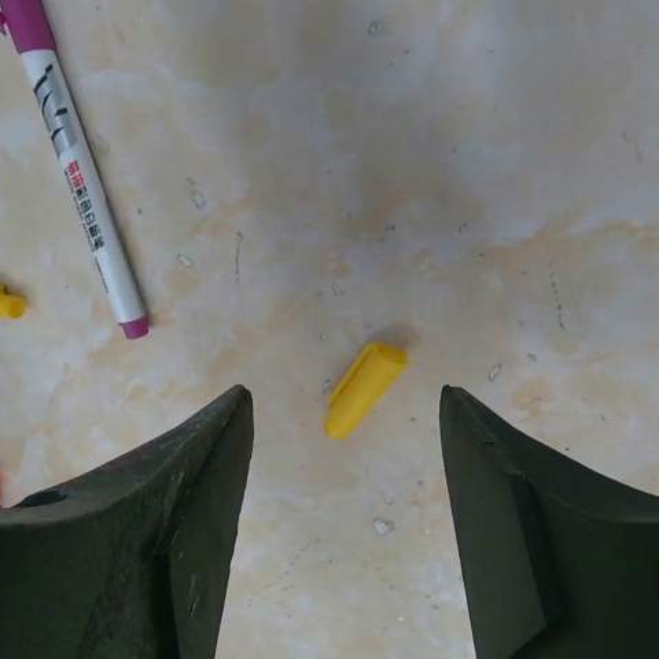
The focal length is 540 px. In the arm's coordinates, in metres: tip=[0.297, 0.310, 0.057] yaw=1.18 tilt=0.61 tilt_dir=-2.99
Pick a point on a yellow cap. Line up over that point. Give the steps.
Yellow cap: at (365, 390)
Spot straight below the gripper: (381, 364)
Error right in the image ~ -0.005 m
Error up in the image ~ -0.011 m
Image right, in the arm's axes = (cos(yaw), sin(yaw)) = (cos(1.18), sin(1.18)) = (0.381, 0.925)
Image up, in the arm's axes = (-sin(yaw), cos(yaw)) = (-0.925, 0.381)
Move = error right * image right + error up * image up = -0.005 * (0.381, 0.925) + (-0.011) * (-0.925, 0.381) = (0.008, -0.009) m
New position = tip + move = (0.297, 0.310) + (0.008, -0.009) = (0.305, 0.301) m
Distance to move = sqrt(0.008**2 + (-0.009)**2) = 0.012 m
Lined up before moving (within 0.02 m)? 0.012 < 0.02, so yes
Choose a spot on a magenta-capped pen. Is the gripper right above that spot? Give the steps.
Magenta-capped pen: at (72, 158)
Spot straight below the gripper: (381, 364)
Error right in the image ~ -0.108 m
Error up in the image ~ 0.062 m
Image right, in the arm's axes = (cos(yaw), sin(yaw)) = (cos(1.18), sin(1.18)) = (0.381, 0.925)
Image up, in the arm's axes = (-sin(yaw), cos(yaw)) = (-0.925, 0.381)
Move = error right * image right + error up * image up = -0.108 * (0.381, 0.925) + 0.062 * (-0.925, 0.381) = (-0.098, -0.076) m
New position = tip + move = (0.297, 0.310) + (-0.098, -0.076) = (0.199, 0.234) m
Distance to move = sqrt((-0.098)**2 + (-0.076)**2) = 0.124 m
Lined up (within 0.02 m)? 0.124 >= 0.02, so no
